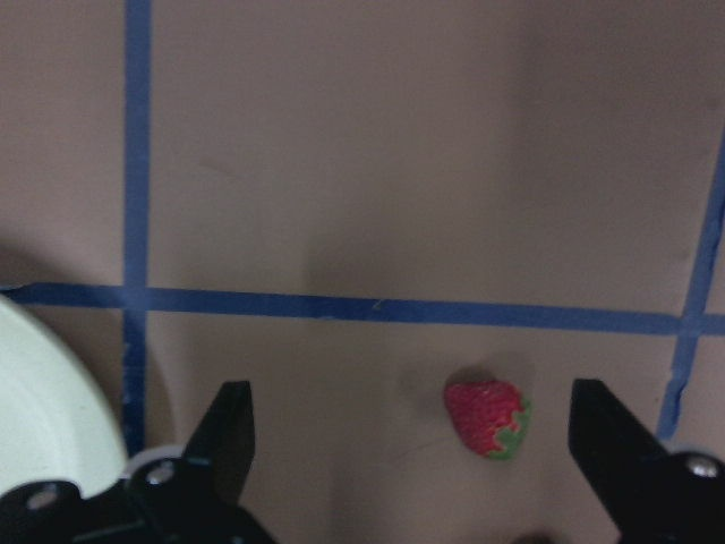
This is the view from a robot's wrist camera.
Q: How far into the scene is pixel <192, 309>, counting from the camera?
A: 217 mm
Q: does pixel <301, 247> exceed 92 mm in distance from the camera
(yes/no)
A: Yes
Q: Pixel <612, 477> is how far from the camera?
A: 119 mm
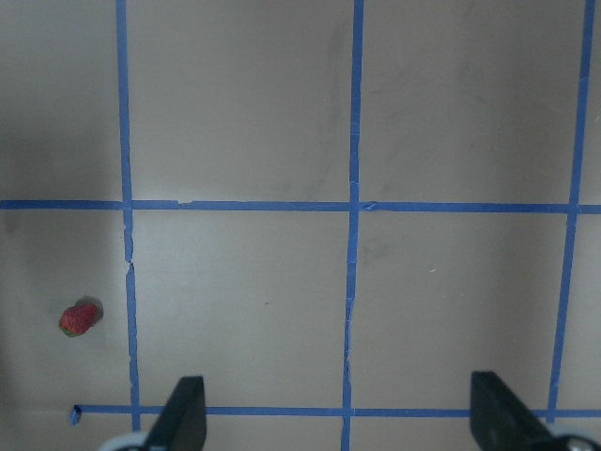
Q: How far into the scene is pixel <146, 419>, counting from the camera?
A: 502 mm
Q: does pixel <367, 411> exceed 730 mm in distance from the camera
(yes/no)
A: No
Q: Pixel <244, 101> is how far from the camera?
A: 457 mm
